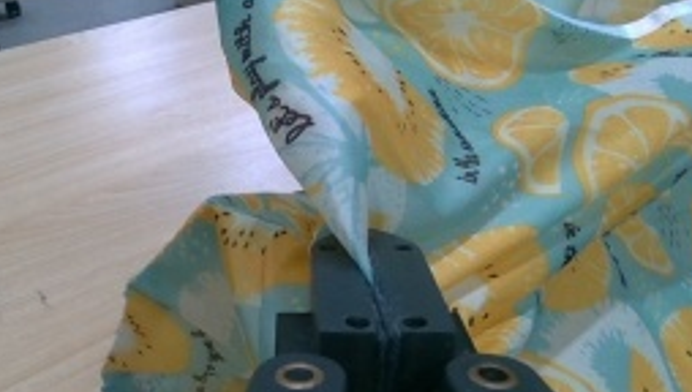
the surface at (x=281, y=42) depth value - 12 cm.
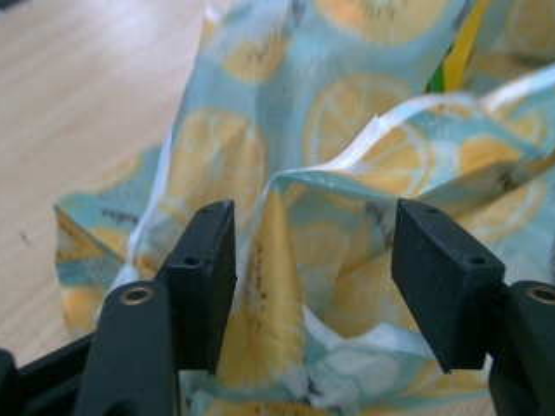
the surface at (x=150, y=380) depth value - 5 cm.
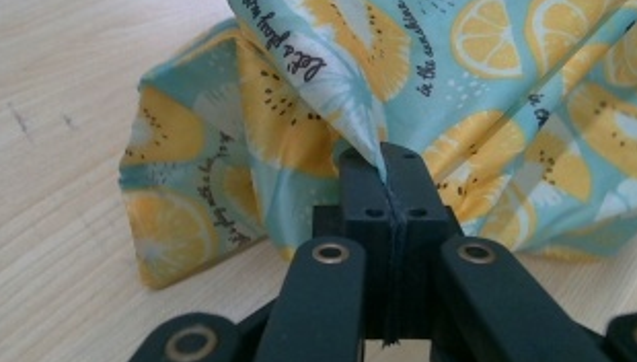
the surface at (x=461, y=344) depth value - 7 cm.
